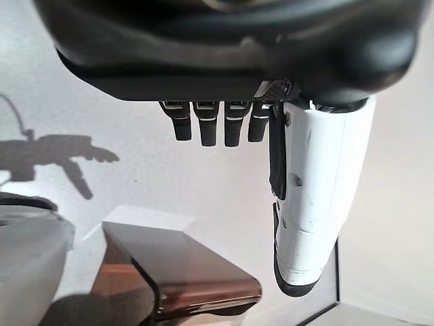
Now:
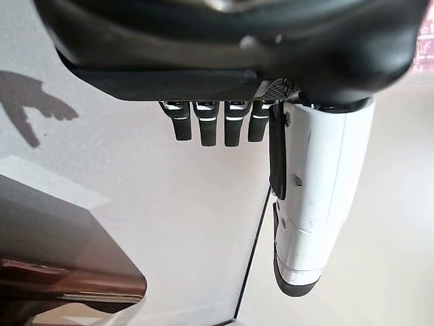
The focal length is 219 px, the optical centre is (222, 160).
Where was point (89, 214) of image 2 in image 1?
[183, 234]
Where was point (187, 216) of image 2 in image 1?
[262, 215]
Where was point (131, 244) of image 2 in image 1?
[223, 252]
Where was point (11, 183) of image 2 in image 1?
[125, 226]
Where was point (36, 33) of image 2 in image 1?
[104, 103]
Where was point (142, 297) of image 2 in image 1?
[260, 296]
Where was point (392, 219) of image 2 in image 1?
out of view
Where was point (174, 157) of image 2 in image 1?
[234, 165]
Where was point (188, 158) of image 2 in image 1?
[246, 161]
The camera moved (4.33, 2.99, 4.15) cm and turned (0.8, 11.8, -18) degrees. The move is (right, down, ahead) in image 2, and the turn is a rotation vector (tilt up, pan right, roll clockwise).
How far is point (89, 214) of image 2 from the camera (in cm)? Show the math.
Same point in image 1: (183, 234)
Lens distortion: small
Corrected for the turn = (183, 234) rotated by (-0.8, -11.8, 18) degrees = (111, 219)
Parallax in x = 111 − 89 = 22 px
Pixels from centre = 111 − 222 = -111 px
Depth = (focal length × move right − pixels from centre × move ahead) / parallax = (219 × 4.33 − (-111) × 4.15) / 22 = (948.27 − (-460.65)) / 22 = 1408.92 / 22 = 64.0 cm
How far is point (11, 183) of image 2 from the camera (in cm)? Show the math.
Same point in image 1: (125, 226)
Lens distortion: small
Corrected for the turn = (125, 226) rotated by (-0.8, -11.8, 18) degrees = (45, 193)
Parallax in x = 45 − 11 = 34 px
Pixels from centre = 45 − 222 = -177 px
Depth = (focal length × move right − pixels from centre × move ahead) / parallax = (219 × 4.33 − (-177) × 4.15) / 34 = (948.27 − (-734.55)) / 34 = 1682.82 / 34 = 49.5 cm
